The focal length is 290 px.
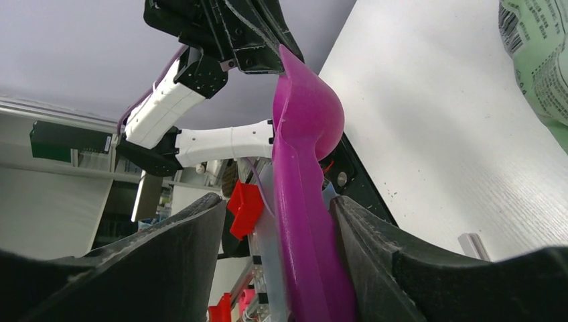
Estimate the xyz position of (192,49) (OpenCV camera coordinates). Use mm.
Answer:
(-123, -151, 397)

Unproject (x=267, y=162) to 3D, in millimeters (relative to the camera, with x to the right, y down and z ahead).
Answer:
(-49, 8, 1009)

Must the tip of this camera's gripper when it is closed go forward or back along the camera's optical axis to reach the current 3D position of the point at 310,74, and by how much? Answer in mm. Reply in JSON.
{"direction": "forward", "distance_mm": 31}

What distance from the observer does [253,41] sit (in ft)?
0.893

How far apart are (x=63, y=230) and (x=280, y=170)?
3.263 m

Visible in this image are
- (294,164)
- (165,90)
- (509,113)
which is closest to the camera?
(294,164)

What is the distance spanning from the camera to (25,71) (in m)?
0.684

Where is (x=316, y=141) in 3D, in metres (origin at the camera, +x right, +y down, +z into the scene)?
(0.019, -0.010, 0.156)

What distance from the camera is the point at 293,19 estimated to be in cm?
72.1

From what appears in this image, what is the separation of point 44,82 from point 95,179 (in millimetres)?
2645

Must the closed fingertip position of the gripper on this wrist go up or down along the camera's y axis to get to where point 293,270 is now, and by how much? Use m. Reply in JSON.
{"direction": "down", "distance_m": 0.020}

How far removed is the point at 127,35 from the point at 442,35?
25.74 inches

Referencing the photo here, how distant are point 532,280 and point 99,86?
0.887 metres

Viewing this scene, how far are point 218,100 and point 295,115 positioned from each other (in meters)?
0.722

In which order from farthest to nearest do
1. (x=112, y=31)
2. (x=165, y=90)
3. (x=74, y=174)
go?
1. (x=74, y=174)
2. (x=112, y=31)
3. (x=165, y=90)

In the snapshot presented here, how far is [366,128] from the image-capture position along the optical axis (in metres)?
0.554

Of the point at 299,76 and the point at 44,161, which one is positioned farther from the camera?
the point at 44,161

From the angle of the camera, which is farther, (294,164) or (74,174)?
(74,174)

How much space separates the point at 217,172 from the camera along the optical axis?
1600 millimetres

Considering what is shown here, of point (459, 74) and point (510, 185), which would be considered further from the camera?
point (459, 74)

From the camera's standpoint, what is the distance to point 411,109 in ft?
1.507

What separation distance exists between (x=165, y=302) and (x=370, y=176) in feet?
1.597

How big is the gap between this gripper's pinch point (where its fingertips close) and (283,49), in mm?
113

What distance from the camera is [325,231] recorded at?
115mm

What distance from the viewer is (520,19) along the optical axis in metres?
0.264

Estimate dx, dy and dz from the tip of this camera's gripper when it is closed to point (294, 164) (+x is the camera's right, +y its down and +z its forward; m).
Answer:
(0.008, -0.016, -0.014)

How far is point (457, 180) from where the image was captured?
0.368m
